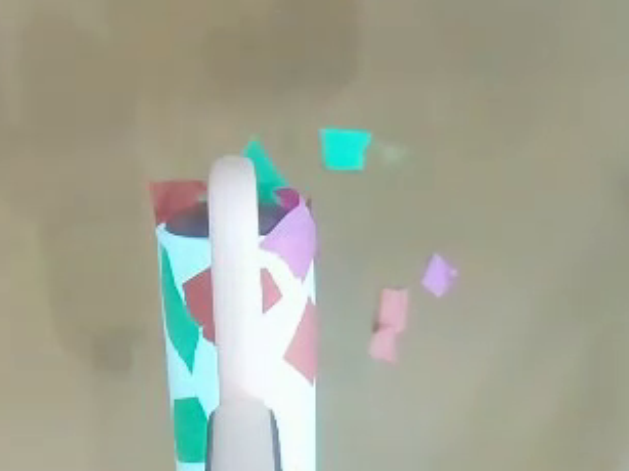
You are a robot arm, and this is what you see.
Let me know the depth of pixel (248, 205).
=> roughly 16.6 cm
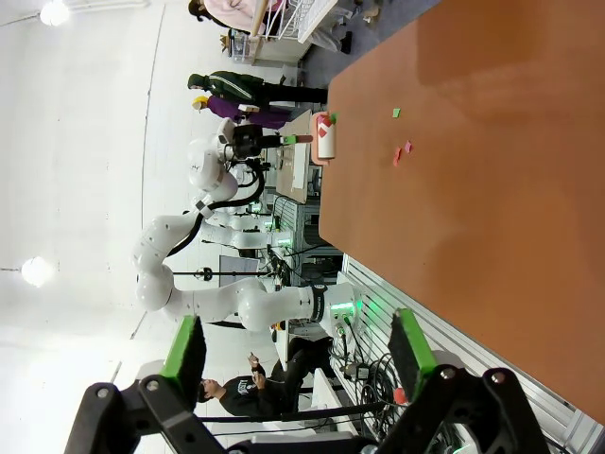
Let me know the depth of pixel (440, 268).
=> roughly 59.7 cm
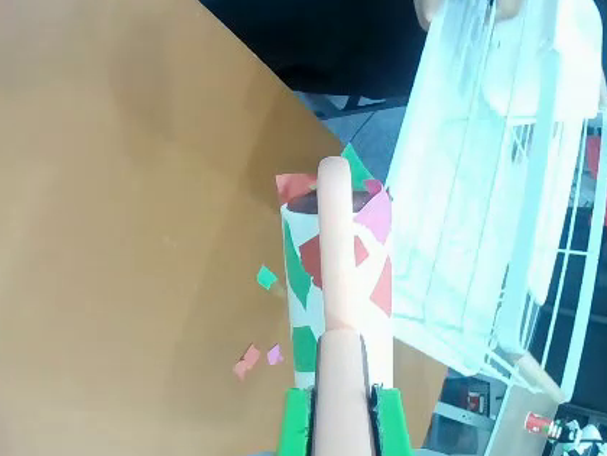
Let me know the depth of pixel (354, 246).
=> roughly 16.6 cm
